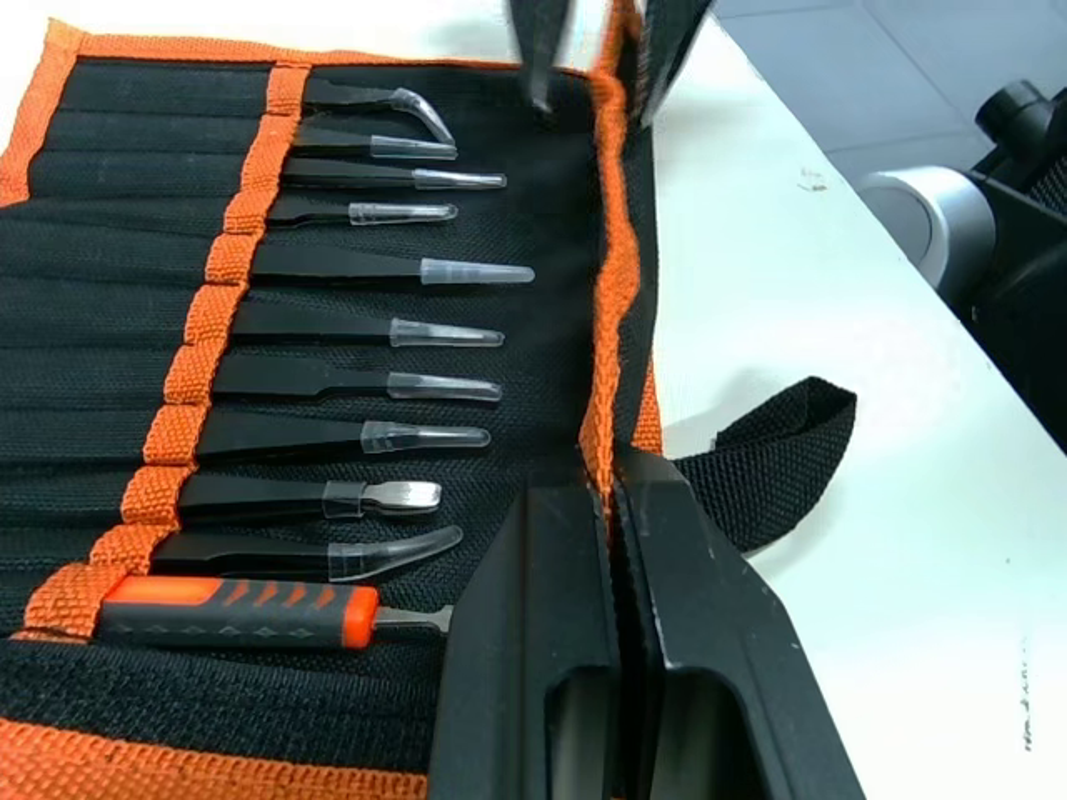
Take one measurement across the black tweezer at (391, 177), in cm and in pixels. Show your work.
Physical size ≈ 5.7 cm
Endpoints: (282, 171), (505, 184)
Size in pixels = √((505 - 282)² + (184 - 171)²) = 223 px
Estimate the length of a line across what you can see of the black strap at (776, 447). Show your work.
Physical size ≈ 2.0 cm
Endpoints: (752, 410), (813, 504)
Size in pixels = √((813 - 752)² + (504 - 410)²) = 112 px
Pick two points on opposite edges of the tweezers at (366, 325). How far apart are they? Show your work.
Physical size ≈ 5.3 cm
Endpoints: (234, 321), (492, 330)
Size in pixels = √((492 - 234)² + (330 - 321)²) = 258 px
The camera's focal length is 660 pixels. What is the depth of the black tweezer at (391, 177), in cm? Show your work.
Depth = focal length · physical size / size in pixels = 660 · 5.7 / 223 = 16.9 cm
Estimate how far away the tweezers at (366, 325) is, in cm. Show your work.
Depth = focal length · physical size / size in pixels = 660 · 5.3 / 258 = 13.6 cm
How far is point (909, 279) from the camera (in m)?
0.166
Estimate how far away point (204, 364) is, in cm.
12.8
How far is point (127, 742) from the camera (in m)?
0.083
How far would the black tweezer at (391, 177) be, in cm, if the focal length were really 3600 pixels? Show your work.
Depth = focal length · physical size / size in pixels = 3600 · 5.7 / 223 = 92.0 cm
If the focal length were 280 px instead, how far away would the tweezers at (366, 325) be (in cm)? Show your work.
Depth = focal length · physical size / size in pixels = 280 · 5.3 / 258 = 5.8 cm
